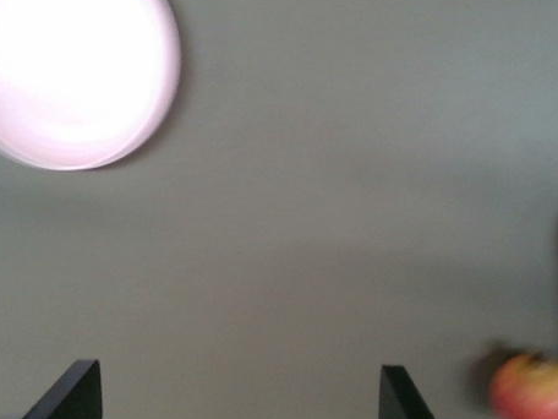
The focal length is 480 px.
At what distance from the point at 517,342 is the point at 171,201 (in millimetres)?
369

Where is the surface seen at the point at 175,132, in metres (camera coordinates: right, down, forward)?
(-0.095, -0.070, 0.435)

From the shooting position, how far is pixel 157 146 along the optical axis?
1.434ft

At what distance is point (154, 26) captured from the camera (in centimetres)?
40.0

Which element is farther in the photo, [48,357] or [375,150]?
[48,357]

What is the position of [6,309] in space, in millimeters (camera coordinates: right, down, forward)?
(-276, 101, 471)

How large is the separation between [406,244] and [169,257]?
0.229m

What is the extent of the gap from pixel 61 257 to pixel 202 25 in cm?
25.9

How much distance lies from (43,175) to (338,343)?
33.0 centimetres

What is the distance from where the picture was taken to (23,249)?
0.459m

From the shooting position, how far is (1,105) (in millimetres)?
422

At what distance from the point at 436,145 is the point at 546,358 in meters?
0.242

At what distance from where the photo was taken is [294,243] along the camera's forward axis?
45.5 cm

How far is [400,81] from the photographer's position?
1.396 ft

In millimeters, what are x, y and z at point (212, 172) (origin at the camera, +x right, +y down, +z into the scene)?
(-62, -35, 442)

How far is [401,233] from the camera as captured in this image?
17.82 inches

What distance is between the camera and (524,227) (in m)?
0.451

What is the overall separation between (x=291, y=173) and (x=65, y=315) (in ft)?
0.882

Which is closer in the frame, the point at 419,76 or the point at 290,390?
the point at 419,76

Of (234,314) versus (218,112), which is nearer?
(218,112)

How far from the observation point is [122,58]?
1.356 ft
